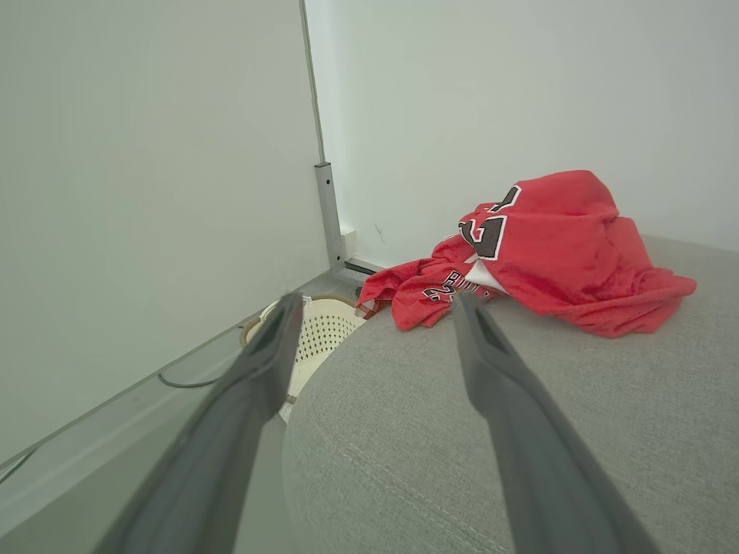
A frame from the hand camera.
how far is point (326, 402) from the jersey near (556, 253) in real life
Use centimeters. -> 24.4
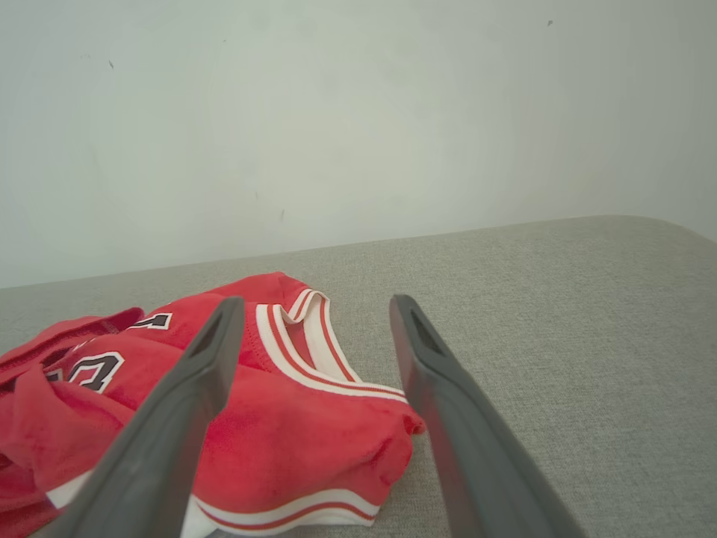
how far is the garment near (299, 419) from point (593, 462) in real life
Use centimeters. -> 14.2
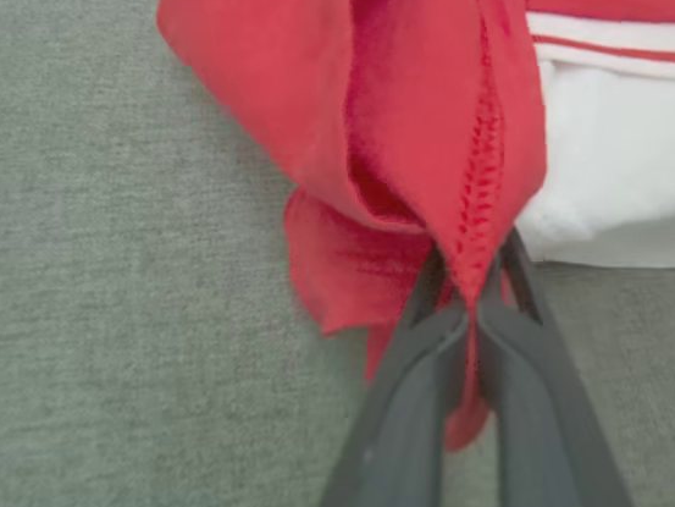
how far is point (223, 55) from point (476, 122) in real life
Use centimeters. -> 6.6
